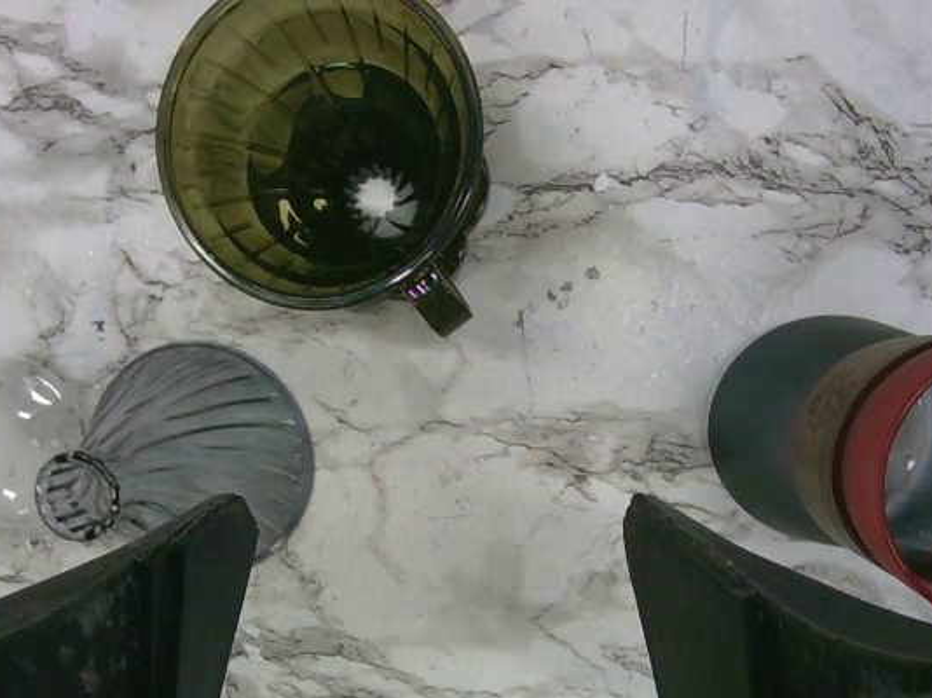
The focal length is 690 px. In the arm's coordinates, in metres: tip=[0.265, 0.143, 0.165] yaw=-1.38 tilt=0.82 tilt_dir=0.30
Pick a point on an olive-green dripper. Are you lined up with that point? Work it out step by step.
Olive-green dripper: at (325, 182)
Where the gripper would land if it went straight down: (491, 450)
Offset right in the picture ~ -0.067 m
Offset up in the picture ~ 0.114 m
Picture right, in the arm's axes = (cos(yaw), sin(yaw)) = (cos(-1.38), sin(-1.38)) = (0.190, -0.982)
Picture up, in the arm's axes = (-sin(yaw), cos(yaw)) = (0.982, 0.190)
Move = offset right * picture right + offset up * picture up = -0.067 * (0.190, -0.982) + 0.114 * (0.982, 0.190) = (0.099, 0.087) m
Target = tip + move = (0.265, 0.143) + (0.099, 0.087) = (0.364, 0.230) m
Distance to move = sqrt(0.099**2 + 0.087**2) = 0.132 m
Lined up (within 0.02 m)? 0.132 >= 0.02, so no
